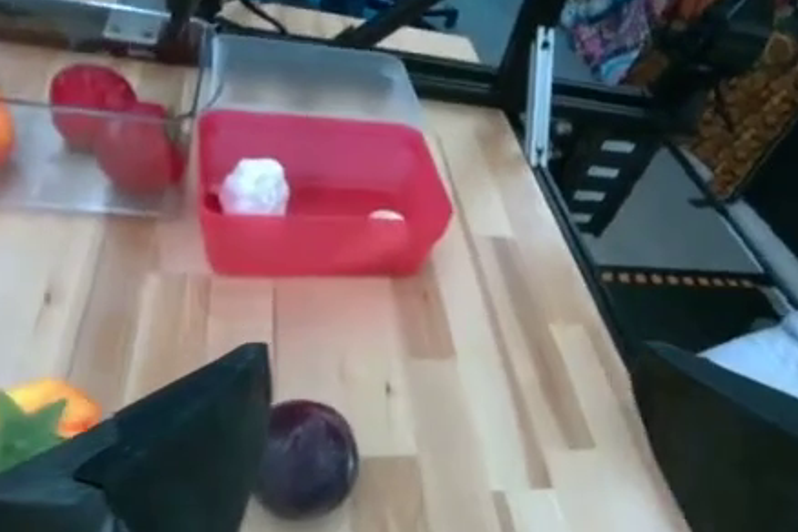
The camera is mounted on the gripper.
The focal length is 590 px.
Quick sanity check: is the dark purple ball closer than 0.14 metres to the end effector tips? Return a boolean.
False
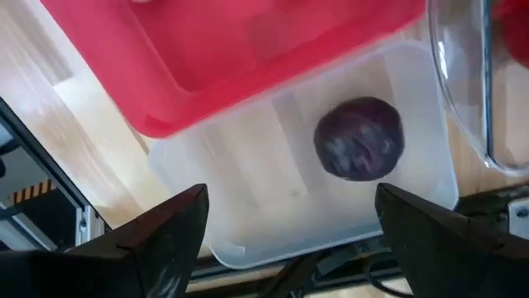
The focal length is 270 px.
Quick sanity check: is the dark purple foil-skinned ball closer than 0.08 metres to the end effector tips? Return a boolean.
False
